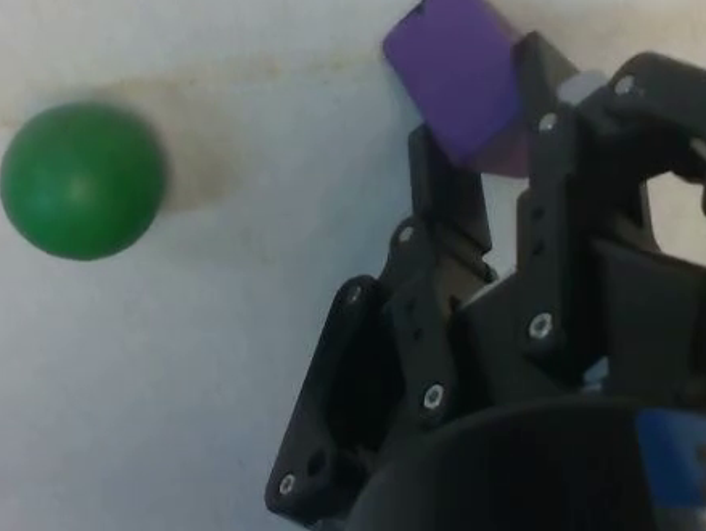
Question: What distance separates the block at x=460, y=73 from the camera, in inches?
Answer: The depth is 9.8 in.

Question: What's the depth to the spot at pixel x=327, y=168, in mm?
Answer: The camera is 288 mm from the spot at pixel x=327, y=168.

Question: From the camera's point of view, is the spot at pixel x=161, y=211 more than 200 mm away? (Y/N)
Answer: Y

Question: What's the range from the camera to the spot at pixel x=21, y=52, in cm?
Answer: That's 27.4 cm.

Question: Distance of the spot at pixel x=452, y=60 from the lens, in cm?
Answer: It's about 25.2 cm away.

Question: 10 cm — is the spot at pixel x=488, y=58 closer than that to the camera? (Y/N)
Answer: N

